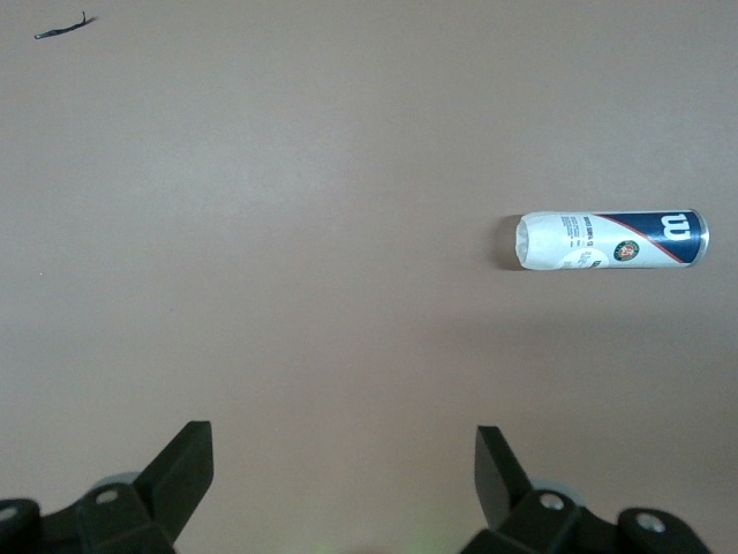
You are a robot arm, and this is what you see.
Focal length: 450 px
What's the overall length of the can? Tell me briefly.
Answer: Around 8.9 inches long.
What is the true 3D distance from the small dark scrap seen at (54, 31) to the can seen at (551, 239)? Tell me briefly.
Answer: Somewhere around 27.8 inches.
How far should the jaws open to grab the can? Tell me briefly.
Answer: Something like 2.7 inches.
